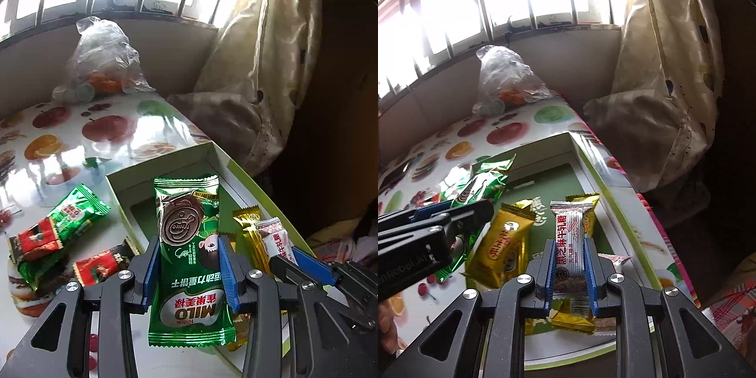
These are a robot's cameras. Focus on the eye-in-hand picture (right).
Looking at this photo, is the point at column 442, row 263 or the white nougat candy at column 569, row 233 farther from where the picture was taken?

white nougat candy at column 569, row 233

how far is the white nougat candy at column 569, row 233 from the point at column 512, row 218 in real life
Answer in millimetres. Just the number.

63

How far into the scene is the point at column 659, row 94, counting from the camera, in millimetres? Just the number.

424

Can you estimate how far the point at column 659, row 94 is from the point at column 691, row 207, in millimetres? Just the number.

402

